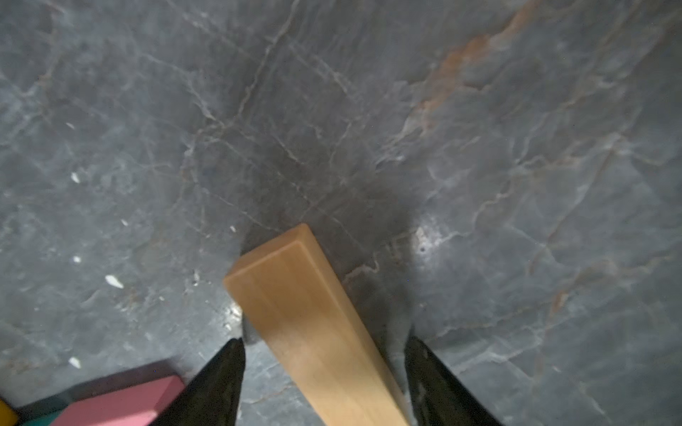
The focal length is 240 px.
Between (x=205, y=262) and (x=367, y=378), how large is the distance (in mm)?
72

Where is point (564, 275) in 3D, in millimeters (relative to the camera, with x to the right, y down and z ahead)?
(85, 21, 87)

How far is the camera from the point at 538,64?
2.64 inches

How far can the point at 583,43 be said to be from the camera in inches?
2.56

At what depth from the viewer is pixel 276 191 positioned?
81mm

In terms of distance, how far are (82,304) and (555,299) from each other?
18.7 centimetres

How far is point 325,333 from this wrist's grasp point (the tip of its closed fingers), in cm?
1.9

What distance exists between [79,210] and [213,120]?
0.197ft

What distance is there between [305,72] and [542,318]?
0.396ft

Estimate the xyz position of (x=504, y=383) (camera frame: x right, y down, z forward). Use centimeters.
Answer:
(7.6, 6.9, 10.4)

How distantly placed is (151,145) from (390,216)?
0.08m

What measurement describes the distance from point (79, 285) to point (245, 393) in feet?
0.27

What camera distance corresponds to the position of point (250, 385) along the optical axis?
10.9 centimetres

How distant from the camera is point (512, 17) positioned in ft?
0.21

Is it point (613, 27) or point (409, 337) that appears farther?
point (409, 337)

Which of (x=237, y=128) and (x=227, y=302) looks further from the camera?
(x=227, y=302)

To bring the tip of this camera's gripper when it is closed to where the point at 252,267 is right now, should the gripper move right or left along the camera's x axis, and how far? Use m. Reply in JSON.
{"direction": "left", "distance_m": 0.025}

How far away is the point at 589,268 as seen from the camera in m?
0.09

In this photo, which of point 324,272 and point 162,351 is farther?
point 162,351

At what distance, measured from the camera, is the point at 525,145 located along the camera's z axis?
0.242 ft

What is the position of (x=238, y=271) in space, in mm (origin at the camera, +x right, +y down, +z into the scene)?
(-29, 17, 74)

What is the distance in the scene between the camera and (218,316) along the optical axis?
3.85 inches

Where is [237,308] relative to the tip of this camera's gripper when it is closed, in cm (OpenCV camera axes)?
(-3.8, -1.5, 0.1)

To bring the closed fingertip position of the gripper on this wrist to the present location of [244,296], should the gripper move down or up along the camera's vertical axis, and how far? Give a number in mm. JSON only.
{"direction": "up", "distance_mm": 26}

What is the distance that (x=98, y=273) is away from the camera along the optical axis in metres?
0.09
